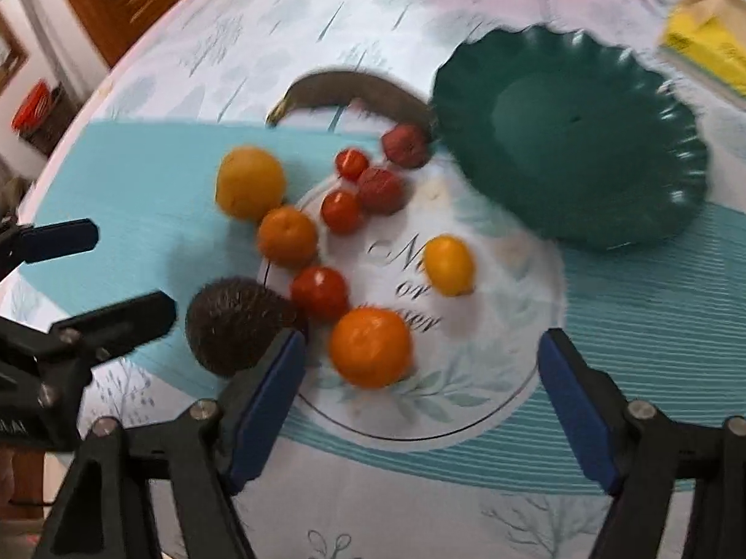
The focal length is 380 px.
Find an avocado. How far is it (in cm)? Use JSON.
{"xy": [233, 325], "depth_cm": 17.5}
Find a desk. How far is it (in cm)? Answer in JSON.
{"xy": [697, 302], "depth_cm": 21.6}
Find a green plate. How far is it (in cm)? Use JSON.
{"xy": [570, 135], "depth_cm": 27.8}
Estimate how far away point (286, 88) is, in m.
0.330
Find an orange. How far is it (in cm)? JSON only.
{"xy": [370, 347], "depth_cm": 18.4}
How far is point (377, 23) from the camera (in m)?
0.375
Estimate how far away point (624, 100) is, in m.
0.297
